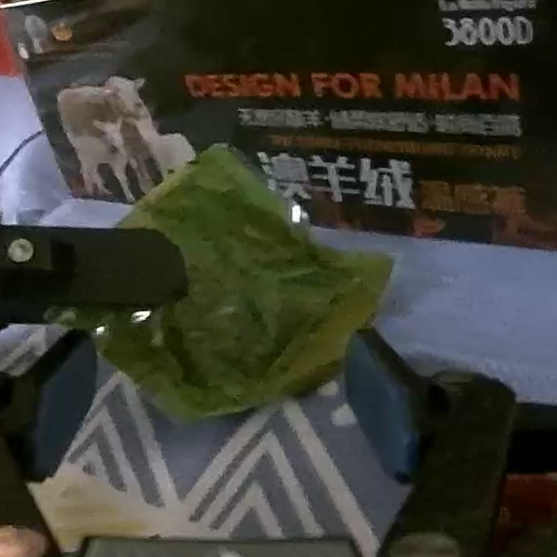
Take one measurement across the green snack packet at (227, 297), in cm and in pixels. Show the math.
True size ~ 5.9 cm
Edges: (157, 401), (286, 211)
Size in pixels = sqrt((286 - 157)**2 + (401 - 211)**2) = 230 px
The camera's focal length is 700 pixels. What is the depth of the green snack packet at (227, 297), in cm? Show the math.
Distance = focal length * true size / size in pixels = 700 * 5.9 / 230 = 18.0 cm
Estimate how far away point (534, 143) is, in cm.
16.4
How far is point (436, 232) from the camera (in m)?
0.195
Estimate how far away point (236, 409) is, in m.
0.158
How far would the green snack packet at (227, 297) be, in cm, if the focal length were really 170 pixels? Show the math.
Distance = focal length * true size / size in pixels = 170 * 5.9 / 230 = 4.4 cm
